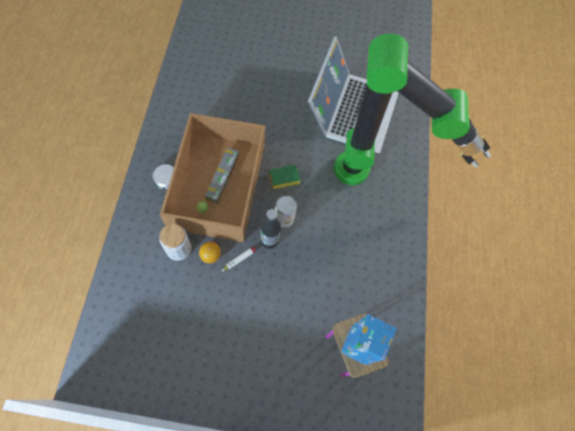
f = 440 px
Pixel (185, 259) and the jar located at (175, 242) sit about 0.13 metres from each other.
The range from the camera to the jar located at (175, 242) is 1.30 metres.
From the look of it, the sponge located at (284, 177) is 1.52 metres from the camera.
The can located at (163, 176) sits 1.49 metres from the camera.
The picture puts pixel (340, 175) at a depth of 1.54 metres.
